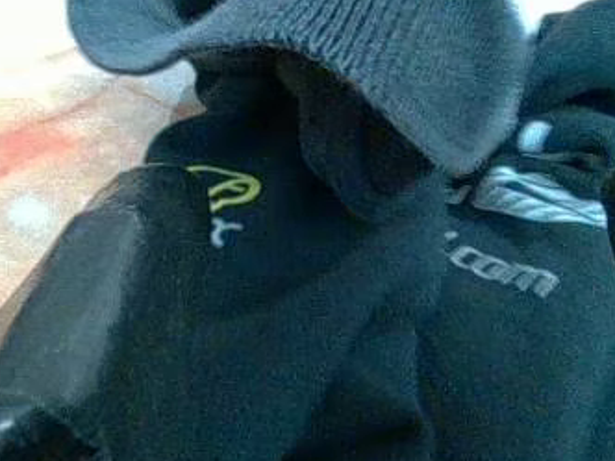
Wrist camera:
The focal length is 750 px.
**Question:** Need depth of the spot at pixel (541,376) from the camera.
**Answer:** 5.1in.

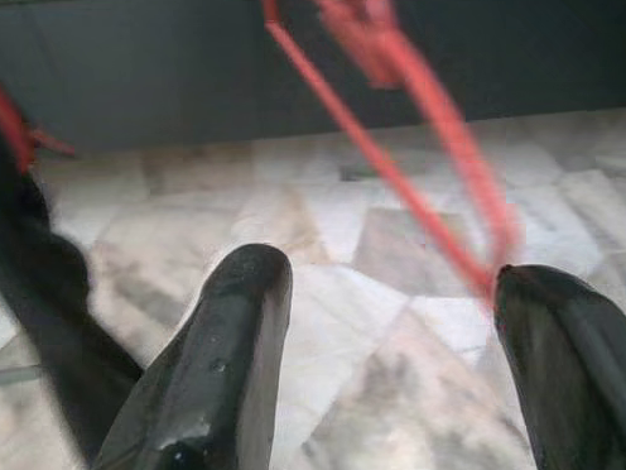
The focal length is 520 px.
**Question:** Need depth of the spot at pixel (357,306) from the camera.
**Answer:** 39.6in.

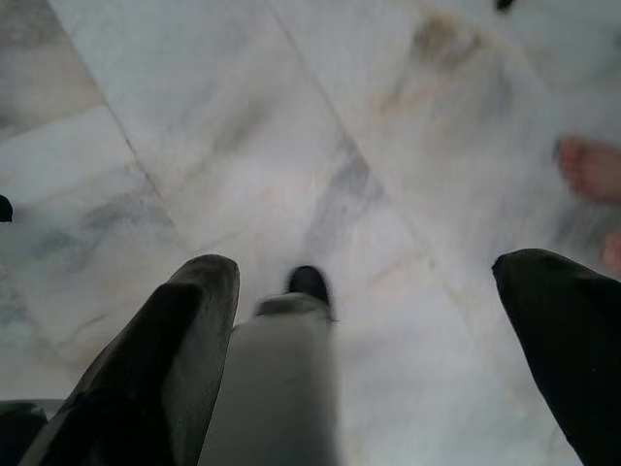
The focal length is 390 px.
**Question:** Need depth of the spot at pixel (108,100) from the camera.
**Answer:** 24.8in.

